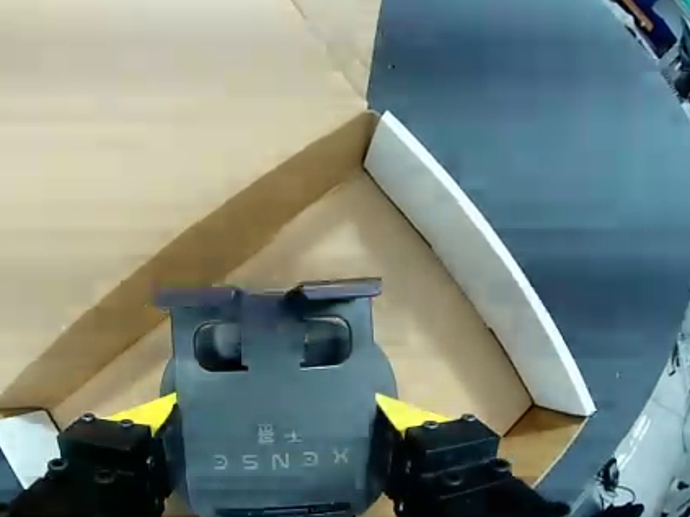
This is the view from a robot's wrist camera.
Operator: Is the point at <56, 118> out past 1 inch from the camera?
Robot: Yes.
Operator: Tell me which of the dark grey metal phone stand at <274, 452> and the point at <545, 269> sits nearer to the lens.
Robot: The dark grey metal phone stand at <274, 452>.
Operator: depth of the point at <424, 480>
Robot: 0.06 meters.
